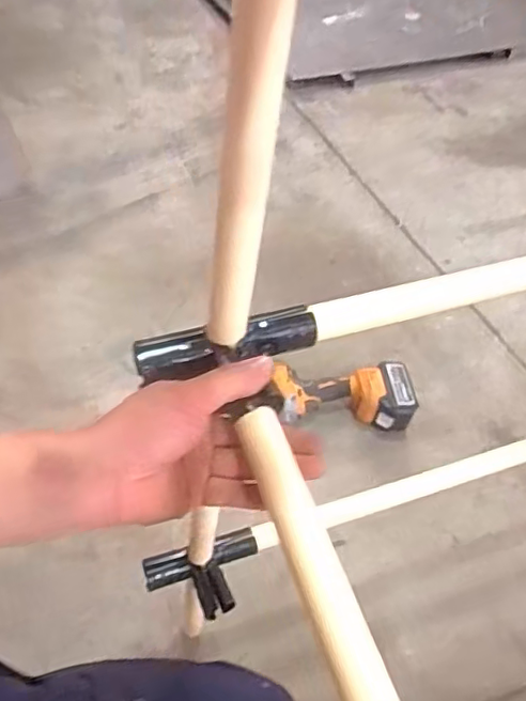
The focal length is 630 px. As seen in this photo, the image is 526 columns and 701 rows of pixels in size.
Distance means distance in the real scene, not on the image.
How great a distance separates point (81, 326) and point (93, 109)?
80.2cm

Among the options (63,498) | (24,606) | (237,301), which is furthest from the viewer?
(24,606)

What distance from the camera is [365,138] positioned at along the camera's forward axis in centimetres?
189.4

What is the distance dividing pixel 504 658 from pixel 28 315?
1003 mm

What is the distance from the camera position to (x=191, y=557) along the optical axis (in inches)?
26.09

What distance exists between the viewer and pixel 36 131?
162.7cm

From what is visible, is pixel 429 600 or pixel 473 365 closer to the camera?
pixel 429 600

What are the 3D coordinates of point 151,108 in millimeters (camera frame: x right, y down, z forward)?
(-332, -690, 1825)

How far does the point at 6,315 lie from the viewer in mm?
1195

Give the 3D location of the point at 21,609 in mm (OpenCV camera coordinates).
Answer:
(-344, 370, 827)

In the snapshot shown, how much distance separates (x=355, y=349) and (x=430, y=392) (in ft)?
0.526

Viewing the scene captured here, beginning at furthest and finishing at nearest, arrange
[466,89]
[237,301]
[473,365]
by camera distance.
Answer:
1. [466,89]
2. [473,365]
3. [237,301]

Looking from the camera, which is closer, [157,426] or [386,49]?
[157,426]

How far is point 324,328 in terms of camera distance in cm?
48.1

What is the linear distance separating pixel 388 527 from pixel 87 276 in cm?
77.4

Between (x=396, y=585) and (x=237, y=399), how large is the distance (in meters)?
0.693

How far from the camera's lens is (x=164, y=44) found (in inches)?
84.45

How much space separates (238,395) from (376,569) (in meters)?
0.688

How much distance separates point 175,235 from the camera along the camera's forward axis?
1420 mm

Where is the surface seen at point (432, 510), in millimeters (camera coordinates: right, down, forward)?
(273, 268, 1064)

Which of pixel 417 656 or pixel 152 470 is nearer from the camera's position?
pixel 152 470

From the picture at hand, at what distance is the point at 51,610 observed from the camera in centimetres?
83.2

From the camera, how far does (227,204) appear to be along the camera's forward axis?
1.213 ft
